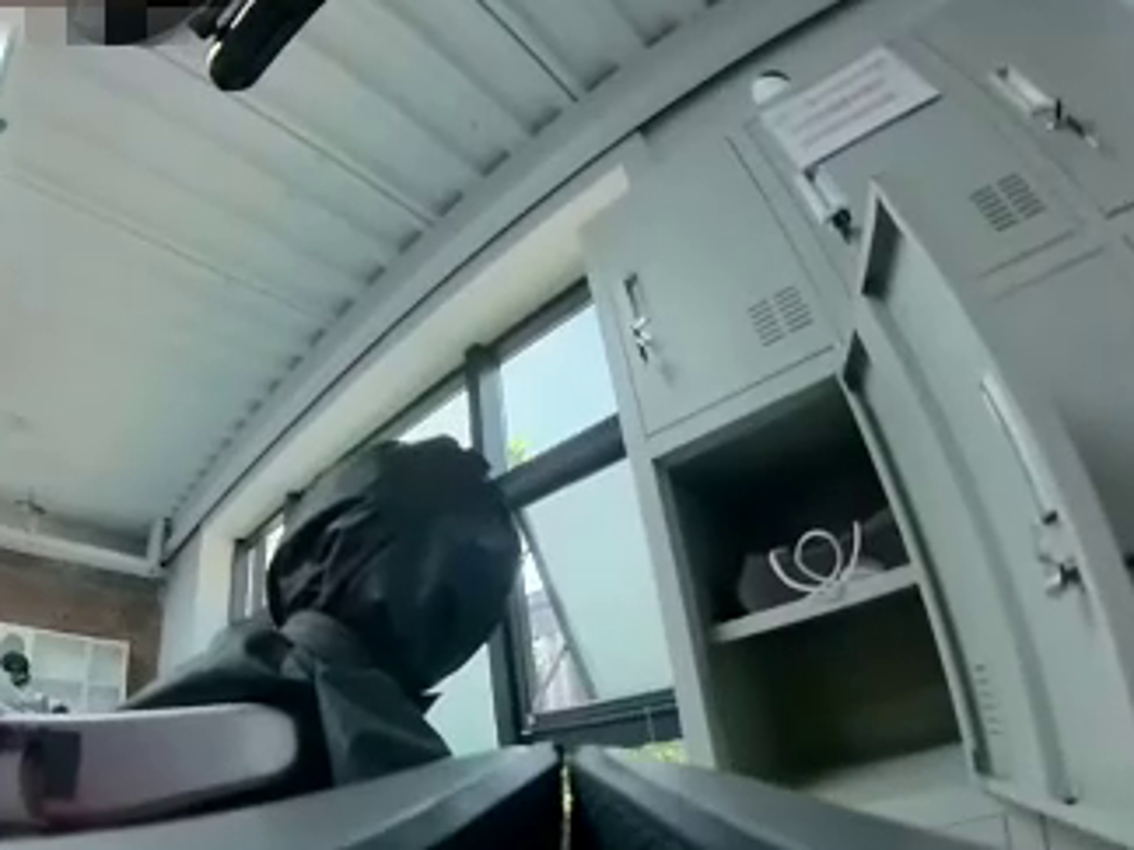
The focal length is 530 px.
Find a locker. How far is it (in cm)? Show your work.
Location: (694, 274)
Endpoints: (612, 317), (782, 234)
Apparent size = √((782 − 612)² + (317 − 234)²) = 189 px
Physical size ≈ 25.5 cm
Depth = focal length × physical size / apparent size = 530 × 25.5 / 189 = 71.5 cm
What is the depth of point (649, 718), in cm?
130.6
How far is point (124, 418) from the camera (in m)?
2.602
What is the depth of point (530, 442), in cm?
197.0
